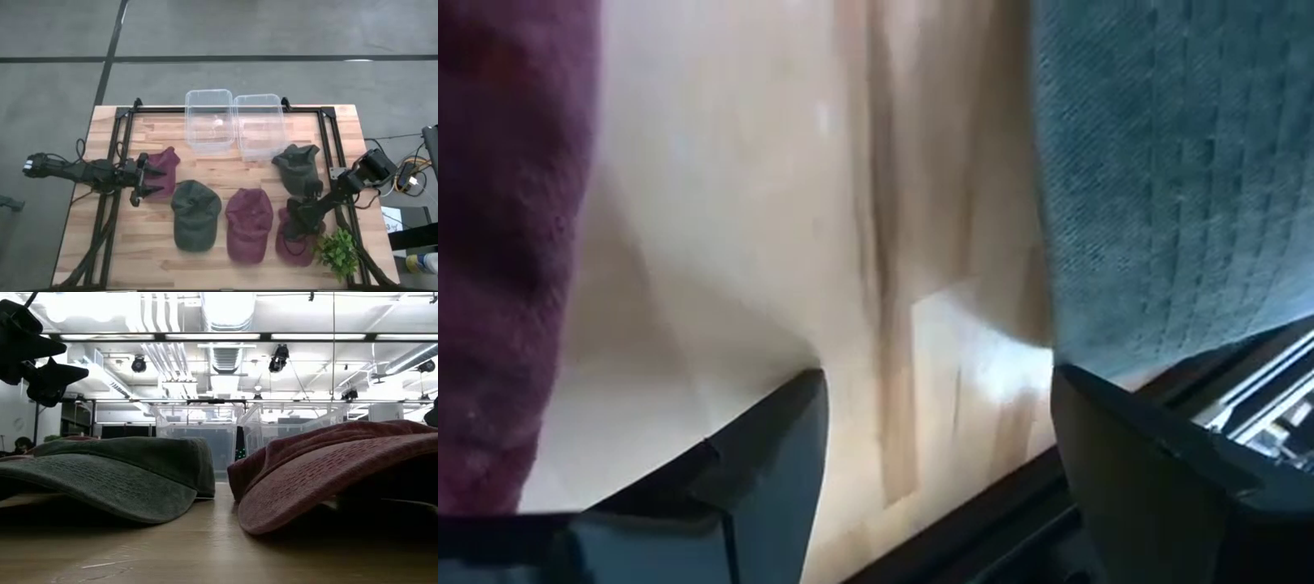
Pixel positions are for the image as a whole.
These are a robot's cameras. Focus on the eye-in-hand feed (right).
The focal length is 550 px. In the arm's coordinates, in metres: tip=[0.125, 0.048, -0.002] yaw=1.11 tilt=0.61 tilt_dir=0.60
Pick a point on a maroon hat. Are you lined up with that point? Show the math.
Maroon hat: pixel (462, 254)
Going straight down, the gripper lands at: (911, 350)
Offset right in the image ≈ -0.064 m
Offset up in the image ≈ 0.048 m
Image right, in the arm's axes = (cos(yaw), sin(yaw)) = (cos(1.11), sin(1.11)) = (0.445, 0.896)
Image up, in the arm's axes = (-sin(yaw), cos(yaw)) = (-0.896, 0.445)
Move = offset right * image right + offset up * image up = -0.064 * (0.445, 0.896) + 0.048 * (-0.896, 0.445) = (-0.071, -0.036) m
New position = tip + move = (0.125, 0.048) + (-0.071, -0.036) = (0.054, 0.012) m
Length of the move = sqrt((-0.071)^2 + (-0.036)^2) = 0.080 m
Lined up (within 0.02 m)? 0.080 >= 0.02, so no
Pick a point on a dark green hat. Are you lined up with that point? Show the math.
Dark green hat: pixel (1206, 170)
Going straight down, the gripper lands at: (911, 350)
Offset right in the image ≈ 0.053 m
Offset up in the image ≈ 0.037 m
Image right, in the arm's axes = (cos(yaw), sin(yaw)) = (cos(1.11), sin(1.11)) = (0.445, 0.896)
Image up, in the arm's axes = (-sin(yaw), cos(yaw)) = (-0.896, 0.445)
Move = offset right * image right + offset up * image up = 0.053 * (0.445, 0.896) + 0.037 * (-0.896, 0.445) = (-0.010, 0.064) m
New position = tip + move = (0.125, 0.048) + (-0.010, 0.064) = (0.115, 0.112) m
Length of the move = sqrt((-0.010)^2 + 0.064^2) = 0.065 m
Lined up (within 0.02 m)? 0.065 >= 0.02, so no
